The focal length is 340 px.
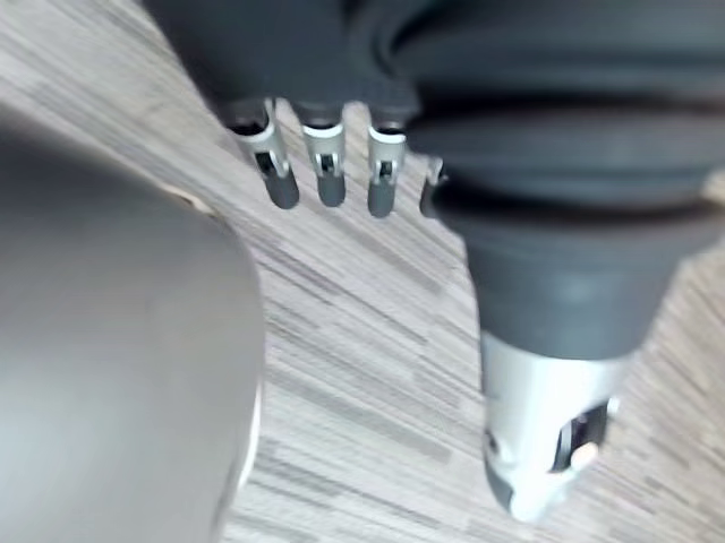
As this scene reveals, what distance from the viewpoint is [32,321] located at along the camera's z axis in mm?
85

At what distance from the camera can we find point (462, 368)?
2.337ft

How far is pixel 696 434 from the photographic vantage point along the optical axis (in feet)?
3.612

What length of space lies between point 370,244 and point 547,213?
0.598 m

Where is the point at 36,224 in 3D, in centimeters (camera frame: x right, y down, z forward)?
(-8.9, -1.6, 9.1)

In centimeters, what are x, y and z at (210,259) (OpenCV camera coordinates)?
(-6.8, -1.0, 14.5)

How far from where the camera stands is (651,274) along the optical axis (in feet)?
0.227

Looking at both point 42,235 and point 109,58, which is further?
point 109,58

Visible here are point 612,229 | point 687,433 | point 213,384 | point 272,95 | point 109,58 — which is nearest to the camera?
point 612,229

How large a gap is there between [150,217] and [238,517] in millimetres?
522

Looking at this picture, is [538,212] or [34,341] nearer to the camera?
[538,212]

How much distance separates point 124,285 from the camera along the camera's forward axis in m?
0.106

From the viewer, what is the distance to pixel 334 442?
1.855 feet

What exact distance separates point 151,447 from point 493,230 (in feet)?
0.390

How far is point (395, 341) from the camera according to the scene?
0.651 metres

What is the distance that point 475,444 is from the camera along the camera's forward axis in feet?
2.284

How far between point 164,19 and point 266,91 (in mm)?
24

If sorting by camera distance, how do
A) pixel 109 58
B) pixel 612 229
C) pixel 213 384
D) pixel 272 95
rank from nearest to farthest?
pixel 612 229 → pixel 272 95 → pixel 213 384 → pixel 109 58

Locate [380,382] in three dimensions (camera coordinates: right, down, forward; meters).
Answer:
(0.017, 0.183, 0.621)

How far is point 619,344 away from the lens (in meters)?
0.083

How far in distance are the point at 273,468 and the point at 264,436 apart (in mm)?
51

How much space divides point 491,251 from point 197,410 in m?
0.115

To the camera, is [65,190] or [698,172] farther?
[65,190]
